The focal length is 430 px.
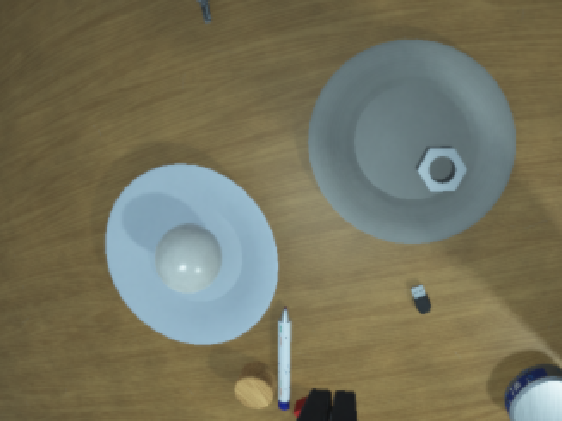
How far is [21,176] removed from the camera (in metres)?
0.476

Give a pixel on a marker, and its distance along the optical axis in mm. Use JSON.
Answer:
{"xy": [284, 359], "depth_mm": 448}

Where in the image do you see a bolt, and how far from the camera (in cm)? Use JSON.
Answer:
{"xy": [205, 7], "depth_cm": 38.3}

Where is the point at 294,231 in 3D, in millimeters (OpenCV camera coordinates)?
(14, 20, 426)

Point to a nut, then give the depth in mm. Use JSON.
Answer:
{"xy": [452, 174], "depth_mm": 367}

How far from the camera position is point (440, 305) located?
1.358ft

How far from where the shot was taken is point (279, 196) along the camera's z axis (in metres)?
0.421

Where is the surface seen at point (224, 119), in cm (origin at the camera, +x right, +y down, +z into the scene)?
(-5.6, -8.8, 41.4)

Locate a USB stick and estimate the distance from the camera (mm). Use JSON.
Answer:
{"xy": [421, 299], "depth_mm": 407}

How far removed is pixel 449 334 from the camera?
419mm

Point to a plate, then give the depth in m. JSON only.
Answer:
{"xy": [394, 131], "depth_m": 0.381}

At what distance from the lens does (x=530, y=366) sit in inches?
15.92

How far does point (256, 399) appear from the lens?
44.5 centimetres

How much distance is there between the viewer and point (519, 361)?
0.410m

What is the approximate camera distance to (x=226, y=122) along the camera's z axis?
414mm

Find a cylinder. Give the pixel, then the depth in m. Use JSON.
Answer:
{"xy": [256, 385], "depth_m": 0.441}
